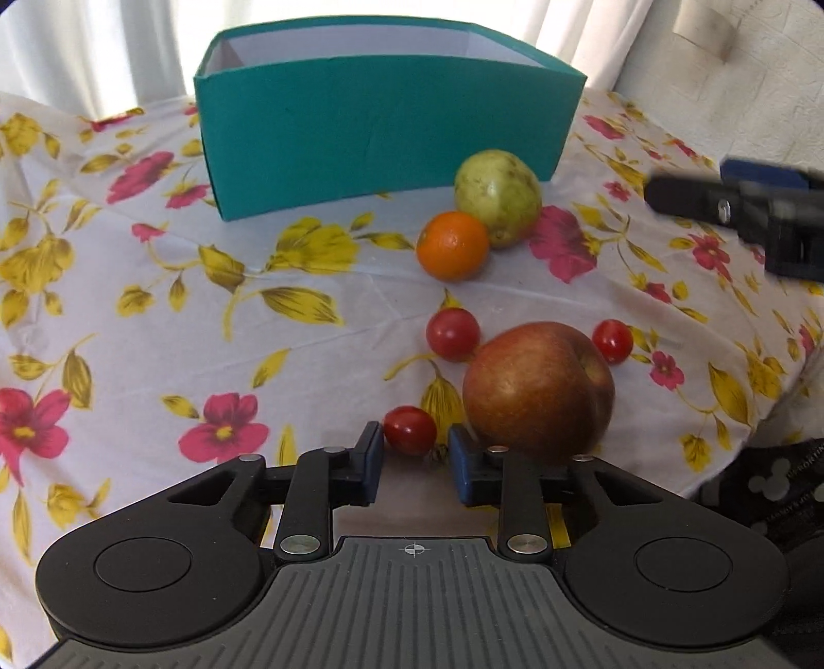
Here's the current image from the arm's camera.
1. Does the orange at 453,245 fit in 3 inches of space side to side? True or false?
True
2. which is deeper the large red apple at 539,389 or the teal box at 327,107
The teal box is more distant.
